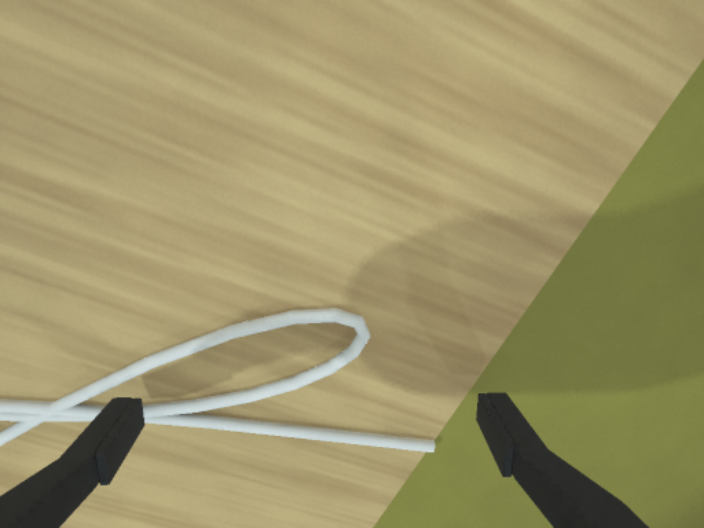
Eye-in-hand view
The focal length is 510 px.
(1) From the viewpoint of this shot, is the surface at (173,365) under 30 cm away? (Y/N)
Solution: Y.
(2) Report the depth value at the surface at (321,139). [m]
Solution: Somewhere near 0.127 m.
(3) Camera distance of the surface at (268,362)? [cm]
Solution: 15.8 cm.
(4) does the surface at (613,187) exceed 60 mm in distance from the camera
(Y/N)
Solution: Y.
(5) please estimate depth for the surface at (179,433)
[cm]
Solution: Depth: 17.0 cm.
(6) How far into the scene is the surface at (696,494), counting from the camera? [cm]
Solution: About 19.3 cm from the camera.
